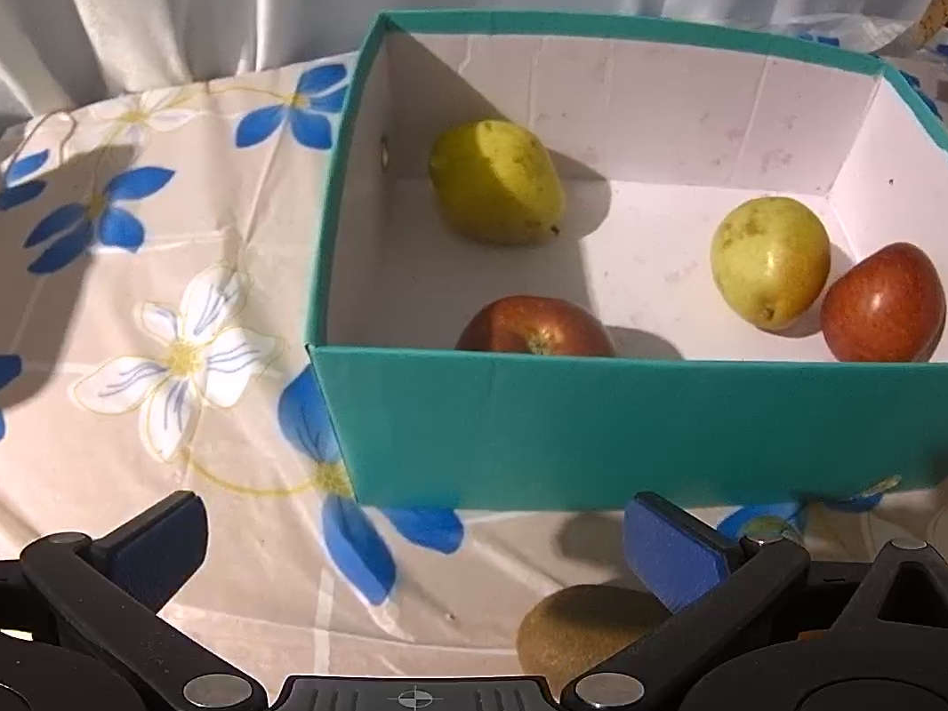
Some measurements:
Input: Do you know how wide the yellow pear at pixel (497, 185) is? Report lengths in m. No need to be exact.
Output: 0.06 m.
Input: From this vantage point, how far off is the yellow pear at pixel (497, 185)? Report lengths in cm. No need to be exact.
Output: 31 cm.
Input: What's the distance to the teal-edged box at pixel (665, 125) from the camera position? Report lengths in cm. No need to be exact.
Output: 34 cm.
